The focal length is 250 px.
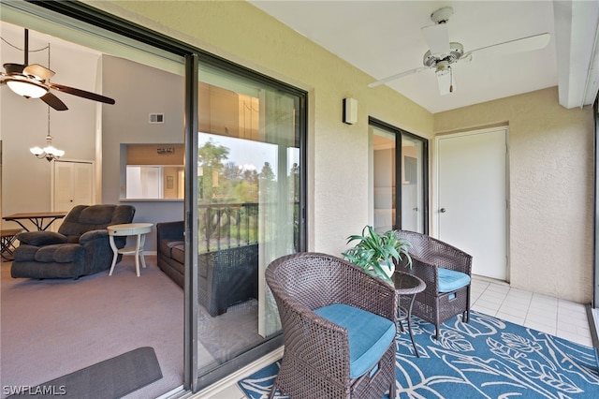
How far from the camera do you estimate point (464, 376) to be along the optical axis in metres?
1.72

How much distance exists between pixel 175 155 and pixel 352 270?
5.81 meters

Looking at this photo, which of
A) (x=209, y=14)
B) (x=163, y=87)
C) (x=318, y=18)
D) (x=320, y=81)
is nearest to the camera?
(x=209, y=14)

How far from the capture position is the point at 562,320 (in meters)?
2.52

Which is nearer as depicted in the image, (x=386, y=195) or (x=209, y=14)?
(x=209, y=14)

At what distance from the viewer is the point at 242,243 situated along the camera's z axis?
2.02 metres

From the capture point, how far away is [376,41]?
2.21 metres

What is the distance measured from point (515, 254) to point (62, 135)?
1029cm

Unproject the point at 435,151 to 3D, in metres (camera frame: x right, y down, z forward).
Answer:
(2.31, -0.82, 4.18)

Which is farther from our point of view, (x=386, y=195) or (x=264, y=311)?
(x=386, y=195)

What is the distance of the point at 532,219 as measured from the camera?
3.24 m

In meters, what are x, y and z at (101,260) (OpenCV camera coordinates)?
(-3.26, 1.01, 4.07)

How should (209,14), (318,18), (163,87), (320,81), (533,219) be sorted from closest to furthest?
(209,14)
(318,18)
(320,81)
(533,219)
(163,87)

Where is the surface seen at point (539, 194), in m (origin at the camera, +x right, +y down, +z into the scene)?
(3.09, -0.07, 3.18)

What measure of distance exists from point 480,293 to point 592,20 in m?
2.97

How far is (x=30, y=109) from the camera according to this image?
6242 millimetres

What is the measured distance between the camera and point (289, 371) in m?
1.42

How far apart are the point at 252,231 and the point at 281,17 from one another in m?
1.69

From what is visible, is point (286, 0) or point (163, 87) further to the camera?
point (163, 87)

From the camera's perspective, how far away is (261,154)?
6.75ft

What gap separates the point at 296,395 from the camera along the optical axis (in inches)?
53.9

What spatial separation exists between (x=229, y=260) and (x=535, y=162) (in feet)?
12.9

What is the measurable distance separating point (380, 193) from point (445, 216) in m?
1.56
